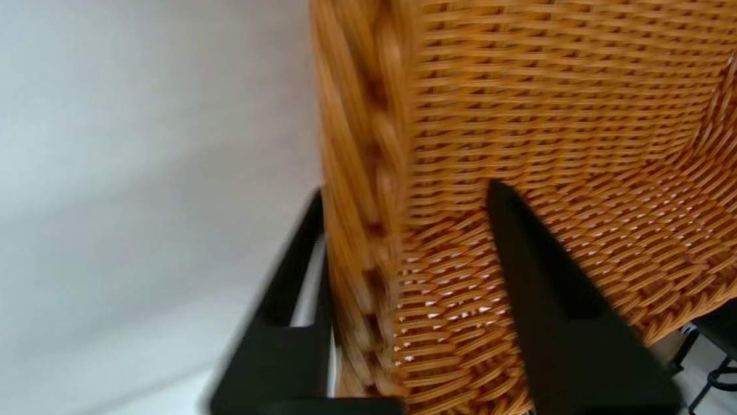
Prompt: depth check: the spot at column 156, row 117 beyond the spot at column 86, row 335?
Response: No.

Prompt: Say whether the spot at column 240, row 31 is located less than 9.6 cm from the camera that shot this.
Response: No.

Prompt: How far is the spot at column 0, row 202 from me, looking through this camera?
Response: 14.2 cm.

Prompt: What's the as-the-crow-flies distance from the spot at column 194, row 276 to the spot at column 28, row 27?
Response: 10.6 cm.

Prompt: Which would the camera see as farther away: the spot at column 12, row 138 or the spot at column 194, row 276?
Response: The spot at column 194, row 276.

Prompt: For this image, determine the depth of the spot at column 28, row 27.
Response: 12.1 cm.

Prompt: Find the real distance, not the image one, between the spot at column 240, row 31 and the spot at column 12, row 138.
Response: 7.7 cm.

